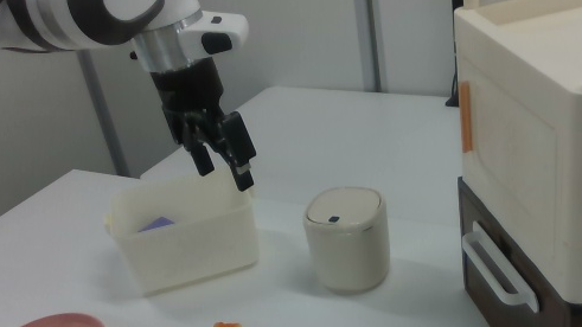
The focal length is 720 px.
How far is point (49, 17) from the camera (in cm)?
70.6
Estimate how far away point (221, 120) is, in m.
0.837
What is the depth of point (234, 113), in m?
0.846
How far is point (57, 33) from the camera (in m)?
0.719
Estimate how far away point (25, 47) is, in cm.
76.4
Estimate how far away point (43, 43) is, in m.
0.746
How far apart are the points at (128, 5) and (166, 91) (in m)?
0.138
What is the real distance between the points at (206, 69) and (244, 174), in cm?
13.3
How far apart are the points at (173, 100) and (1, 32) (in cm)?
18.9
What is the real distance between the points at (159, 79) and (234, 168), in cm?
13.5
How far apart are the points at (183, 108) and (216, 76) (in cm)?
5.6
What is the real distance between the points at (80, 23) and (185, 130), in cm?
22.8
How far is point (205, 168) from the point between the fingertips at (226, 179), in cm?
4.4
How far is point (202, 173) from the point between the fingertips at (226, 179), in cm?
4.5
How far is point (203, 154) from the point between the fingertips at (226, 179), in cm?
5.1
